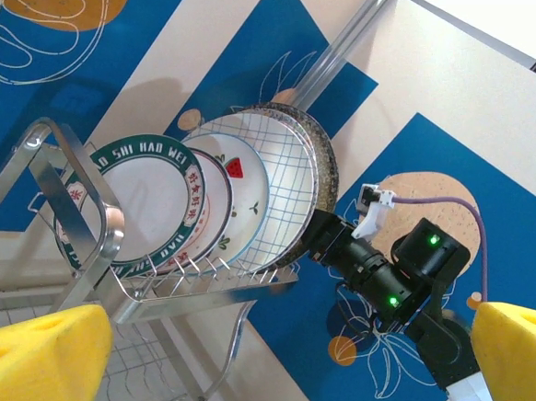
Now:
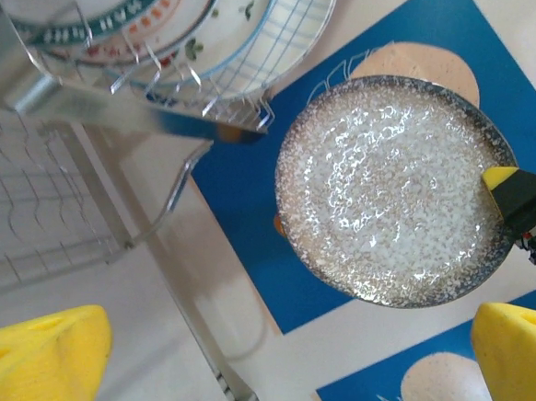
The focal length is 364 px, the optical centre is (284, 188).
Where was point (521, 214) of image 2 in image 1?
hidden
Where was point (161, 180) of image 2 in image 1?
[224, 330]
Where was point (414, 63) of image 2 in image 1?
[412, 188]
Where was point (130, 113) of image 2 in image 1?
[184, 304]
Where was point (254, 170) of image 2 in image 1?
[301, 307]
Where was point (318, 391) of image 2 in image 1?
out of view
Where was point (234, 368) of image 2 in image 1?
out of view
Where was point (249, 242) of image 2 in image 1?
[310, 377]
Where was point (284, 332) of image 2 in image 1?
out of view
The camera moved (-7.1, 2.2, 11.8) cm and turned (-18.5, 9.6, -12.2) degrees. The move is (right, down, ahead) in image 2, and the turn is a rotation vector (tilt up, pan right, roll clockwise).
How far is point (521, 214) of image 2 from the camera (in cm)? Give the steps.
Same point in image 1: hidden, so can't triangulate
Depth by eye ≈ 35.7 cm
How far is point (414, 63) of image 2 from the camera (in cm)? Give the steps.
Same point in image 1: (412, 188)
Lens distortion: small
Corrected for the turn = (412, 188) rotated by (18.5, -9.6, 12.2) degrees = (360, 91)
Disparity in x = 360 - 414 = -54 px
Pixels from centre = 360 - 284 = 76 px
Depth = (focal length × move right - pixels from centre × move ahead) / disparity = (364 × (-7.1) - 76 × 11.8) / (-54) = (-2584.4 - 896.8) / (-54) = -3481.2 / (-54) = 64.5 cm
